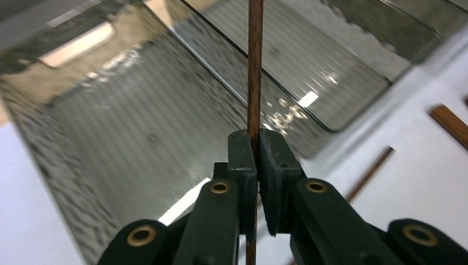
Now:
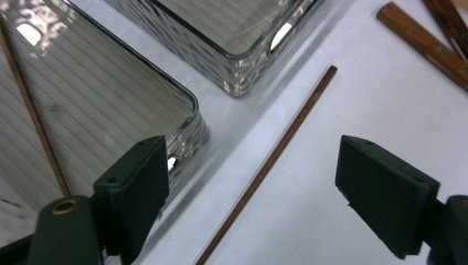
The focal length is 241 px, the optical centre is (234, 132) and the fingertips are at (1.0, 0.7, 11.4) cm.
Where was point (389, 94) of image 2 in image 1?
[439, 180]
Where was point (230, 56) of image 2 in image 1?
[326, 129]
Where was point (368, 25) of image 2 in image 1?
[421, 119]
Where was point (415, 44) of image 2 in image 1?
[462, 141]
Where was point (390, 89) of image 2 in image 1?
[440, 176]
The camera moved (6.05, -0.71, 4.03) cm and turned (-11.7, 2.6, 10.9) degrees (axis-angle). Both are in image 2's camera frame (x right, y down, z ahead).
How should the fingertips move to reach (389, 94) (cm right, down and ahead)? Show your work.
Same point in image 1: (439, 180)
Lens distortion: small
Without the rotation = (439, 180) rotated by (11.7, -2.6, -10.9) degrees = (421, 93)
Disparity in x = 421 - 389 = 32 px
Pixels from centre = 421 - 234 = 187 px
Depth = (focal length * move right - pixels from centre * move ahead) / disparity = (241 * 6.05 - 187 * 4.03) / 32 = (1458.05 - 753.61) / 32 = 704.44 / 32 = 22.0 cm
Right of the camera: about 14.3 cm
Down from the camera: about -3.6 cm
From the fingertips = (right, down, depth) - fingertips = (14.3, -3.6, 22.0) - (1.0, 0.7, 11.4) = (13.3, -4.3, 10.6) cm
Is that point where the fingertips would close? no
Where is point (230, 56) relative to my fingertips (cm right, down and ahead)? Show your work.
Same point in image 1: (326, 129)
Lens distortion: small
Without the rotation = (326, 129) rotated by (11.7, -2.6, -10.9) degrees = (309, 63)
Disparity in x = 309 - 230 = 79 px
Pixels from centre = 309 - 234 = 75 px
Depth = (focal length * move right - pixels from centre * move ahead) / disparity = (241 * 6.05 - 75 * 4.03) / 79 = (1458.05 - 302.25) / 79 = 1155.8 / 79 = 14.6 cm
Right of the camera = (x - centre x) * depth / focal length = (230 - 234) * 14.6 / 241 = -0.2 cm
Down from the camera = (y - centre y) * depth / focal length = (56 - 132) * 14.6 / 241 = -4.6 cm
From the fingertips = (right, down, depth) - fingertips = (-0.2, -4.6, 14.6) - (1.0, 0.7, 11.4) = (-1.2, -5.3, 3.2) cm
Is that point where the fingertips would close? no
